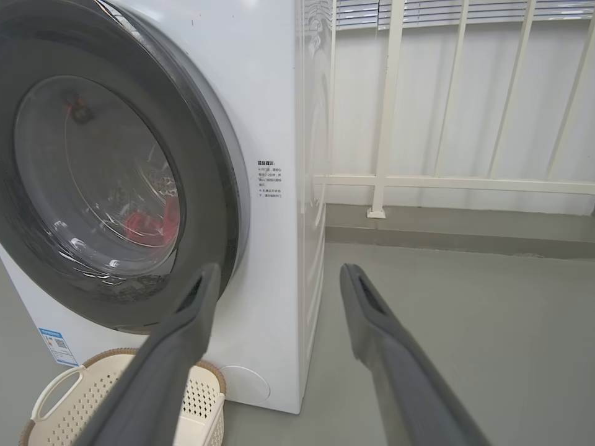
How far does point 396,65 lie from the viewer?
1.226 meters

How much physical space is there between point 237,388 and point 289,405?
0.352 ft

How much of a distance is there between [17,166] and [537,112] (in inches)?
62.15

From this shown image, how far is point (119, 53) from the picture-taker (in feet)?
1.029

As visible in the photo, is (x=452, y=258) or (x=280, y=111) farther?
(x=452, y=258)

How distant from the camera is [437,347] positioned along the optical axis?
78.3 cm

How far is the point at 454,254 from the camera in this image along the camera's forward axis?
122.3 cm

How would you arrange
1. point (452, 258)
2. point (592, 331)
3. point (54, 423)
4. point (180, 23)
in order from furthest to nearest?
point (452, 258) > point (592, 331) > point (54, 423) > point (180, 23)

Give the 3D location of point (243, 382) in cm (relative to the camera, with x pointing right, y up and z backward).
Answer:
(-10.5, -30.9, -55.7)

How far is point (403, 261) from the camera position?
46.53 inches

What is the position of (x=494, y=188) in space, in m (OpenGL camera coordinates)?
(0.779, 0.137, -1.287)

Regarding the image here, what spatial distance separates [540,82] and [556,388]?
105.4 centimetres

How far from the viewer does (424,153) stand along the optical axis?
1371 mm

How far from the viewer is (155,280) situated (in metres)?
0.470

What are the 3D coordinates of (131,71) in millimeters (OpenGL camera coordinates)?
(-182, 165, -324)

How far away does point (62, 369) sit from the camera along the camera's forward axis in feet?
2.218

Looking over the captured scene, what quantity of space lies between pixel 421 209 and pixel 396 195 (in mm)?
129

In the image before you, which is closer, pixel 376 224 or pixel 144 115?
pixel 144 115

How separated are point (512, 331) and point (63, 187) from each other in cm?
111.8

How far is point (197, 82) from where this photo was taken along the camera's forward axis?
337 mm

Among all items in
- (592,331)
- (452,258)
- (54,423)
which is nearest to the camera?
(54,423)

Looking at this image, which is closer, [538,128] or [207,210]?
[207,210]

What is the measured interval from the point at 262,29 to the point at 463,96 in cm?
119.4
